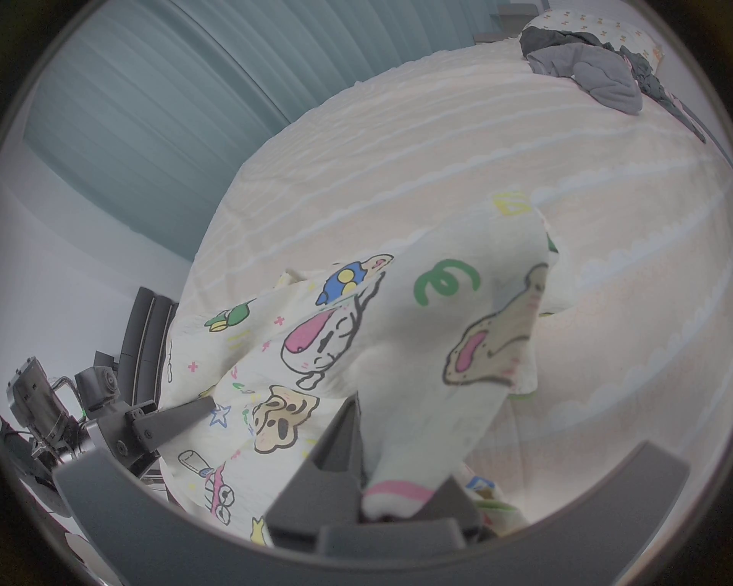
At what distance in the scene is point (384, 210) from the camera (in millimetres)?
198

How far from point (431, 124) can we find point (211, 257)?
1.863 ft

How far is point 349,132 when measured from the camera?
34.3 cm

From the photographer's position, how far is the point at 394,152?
23.7 cm

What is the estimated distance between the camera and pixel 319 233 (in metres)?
0.234

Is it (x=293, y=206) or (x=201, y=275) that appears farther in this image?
(x=201, y=275)

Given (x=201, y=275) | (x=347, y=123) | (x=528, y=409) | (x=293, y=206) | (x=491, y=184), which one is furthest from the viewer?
(x=201, y=275)

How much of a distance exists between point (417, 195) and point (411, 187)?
0.054 ft

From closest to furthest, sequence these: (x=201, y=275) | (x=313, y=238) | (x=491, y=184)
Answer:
(x=491, y=184) < (x=313, y=238) < (x=201, y=275)

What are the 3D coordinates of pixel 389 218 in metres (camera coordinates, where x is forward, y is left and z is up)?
(0.190, -0.024, 0.076)

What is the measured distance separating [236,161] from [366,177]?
1.403 m

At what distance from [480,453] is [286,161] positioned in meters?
0.648

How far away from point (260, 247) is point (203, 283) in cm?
24.3

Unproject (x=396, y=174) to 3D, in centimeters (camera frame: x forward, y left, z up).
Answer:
(21.4, -3.7, 14.4)

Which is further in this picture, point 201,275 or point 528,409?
point 201,275

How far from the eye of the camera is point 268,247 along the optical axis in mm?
283

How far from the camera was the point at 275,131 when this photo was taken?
939 mm

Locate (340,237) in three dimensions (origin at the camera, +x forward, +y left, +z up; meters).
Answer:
(0.212, 0.028, 0.063)

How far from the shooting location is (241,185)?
0.608 m

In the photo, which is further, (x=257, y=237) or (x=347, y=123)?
(x=347, y=123)

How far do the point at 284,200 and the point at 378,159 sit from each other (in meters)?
0.187

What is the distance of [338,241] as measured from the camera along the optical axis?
0.211m

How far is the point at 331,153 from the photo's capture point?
33.1cm
